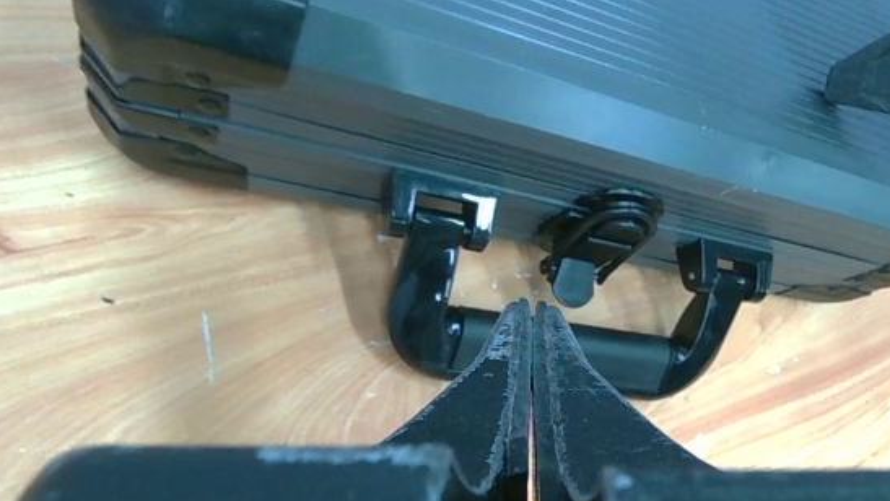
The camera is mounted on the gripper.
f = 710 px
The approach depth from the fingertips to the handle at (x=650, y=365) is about 5.3 centimeters.
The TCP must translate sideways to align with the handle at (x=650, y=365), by 4.4 centimeters right.
